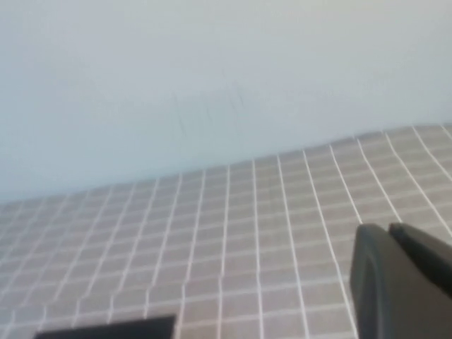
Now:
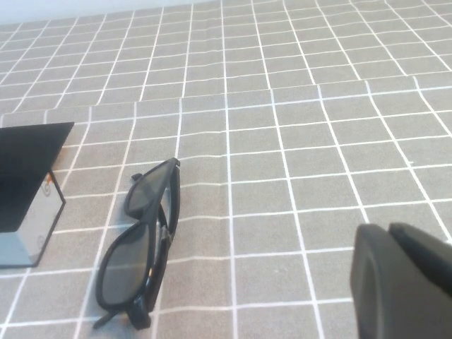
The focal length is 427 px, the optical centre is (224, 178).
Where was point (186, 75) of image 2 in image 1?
[259, 244]
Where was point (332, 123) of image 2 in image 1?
hidden
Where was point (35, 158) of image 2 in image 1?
out of view
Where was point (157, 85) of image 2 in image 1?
[235, 256]
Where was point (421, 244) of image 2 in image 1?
on the gripper
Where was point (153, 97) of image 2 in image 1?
[233, 270]
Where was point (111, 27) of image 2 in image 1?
[188, 191]
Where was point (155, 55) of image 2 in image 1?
[229, 222]
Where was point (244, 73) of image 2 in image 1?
[309, 241]
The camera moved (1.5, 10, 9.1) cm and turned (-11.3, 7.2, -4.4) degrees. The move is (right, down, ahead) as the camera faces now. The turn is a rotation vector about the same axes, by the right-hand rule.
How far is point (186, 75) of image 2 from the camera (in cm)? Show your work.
Same point in image 1: (259, 244)
Lens distortion: small
With the camera's turn undone = (259, 244) rotated by (11.3, -7.2, 4.4) degrees = (203, 160)
Shift in y = 160 - 75 = 85 px
Pixels from centre = 160 - 178 = -18 px
Depth = (focal length * move down - pixels from centre * move ahead) / shift = (427 * 10 - (-18) * 9.1) / 85 = (4270 - (-163.8)) / 85 = 4433.8 / 85 = 52.2 cm
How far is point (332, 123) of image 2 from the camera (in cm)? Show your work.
Same point in image 1: hidden, so can't triangulate
Depth by eye ~ 41.4 cm
